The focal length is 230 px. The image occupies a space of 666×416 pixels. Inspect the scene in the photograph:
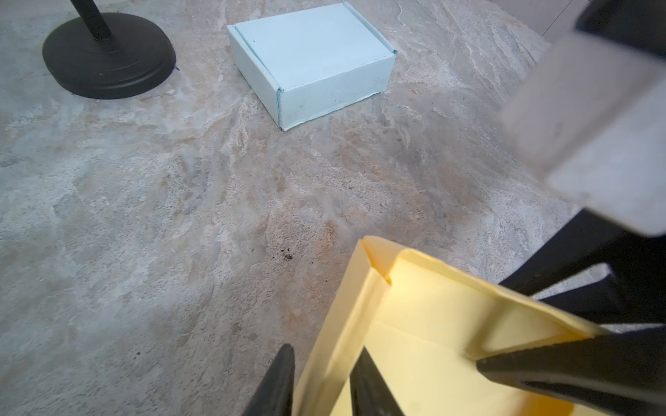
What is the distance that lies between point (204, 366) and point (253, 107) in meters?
0.231

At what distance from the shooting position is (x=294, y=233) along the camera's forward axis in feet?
0.667

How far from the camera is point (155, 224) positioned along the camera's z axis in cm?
18.9

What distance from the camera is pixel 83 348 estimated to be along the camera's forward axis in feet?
0.494

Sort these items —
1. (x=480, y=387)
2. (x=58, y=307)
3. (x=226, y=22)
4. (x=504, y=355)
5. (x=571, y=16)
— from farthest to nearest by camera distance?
(x=571, y=16)
(x=226, y=22)
(x=58, y=307)
(x=480, y=387)
(x=504, y=355)

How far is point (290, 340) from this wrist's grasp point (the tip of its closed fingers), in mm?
84

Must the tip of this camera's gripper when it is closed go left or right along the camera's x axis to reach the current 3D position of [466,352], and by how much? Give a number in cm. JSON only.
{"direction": "right", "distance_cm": 7.5}

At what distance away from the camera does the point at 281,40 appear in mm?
242

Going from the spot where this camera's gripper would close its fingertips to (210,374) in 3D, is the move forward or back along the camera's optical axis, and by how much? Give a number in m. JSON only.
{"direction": "forward", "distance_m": 0.060}

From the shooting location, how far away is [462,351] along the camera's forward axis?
0.390 feet

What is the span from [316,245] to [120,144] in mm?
202

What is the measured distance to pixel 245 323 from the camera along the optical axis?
0.555 ft

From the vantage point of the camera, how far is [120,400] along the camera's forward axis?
14.3 centimetres

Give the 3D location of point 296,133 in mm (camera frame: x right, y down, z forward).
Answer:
(-27, -87, 249)

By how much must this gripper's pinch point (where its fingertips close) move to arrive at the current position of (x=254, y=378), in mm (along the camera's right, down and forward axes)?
(-44, 48, 63)

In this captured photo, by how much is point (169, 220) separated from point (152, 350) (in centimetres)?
9.0

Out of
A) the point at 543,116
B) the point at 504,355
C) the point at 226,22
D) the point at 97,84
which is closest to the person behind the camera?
the point at 543,116

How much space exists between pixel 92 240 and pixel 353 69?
0.272 meters

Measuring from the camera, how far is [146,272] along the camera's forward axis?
0.174 metres

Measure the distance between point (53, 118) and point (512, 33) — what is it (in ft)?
2.165

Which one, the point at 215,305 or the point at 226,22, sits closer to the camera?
the point at 215,305

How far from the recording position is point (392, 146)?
0.262 metres

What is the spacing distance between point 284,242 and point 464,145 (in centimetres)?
24.2

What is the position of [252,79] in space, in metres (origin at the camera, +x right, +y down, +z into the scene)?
(-0.075, -0.142, 0.251)

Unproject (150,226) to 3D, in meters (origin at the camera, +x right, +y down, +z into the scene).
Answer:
(-0.139, 0.004, 0.188)

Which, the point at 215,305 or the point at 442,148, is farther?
the point at 442,148
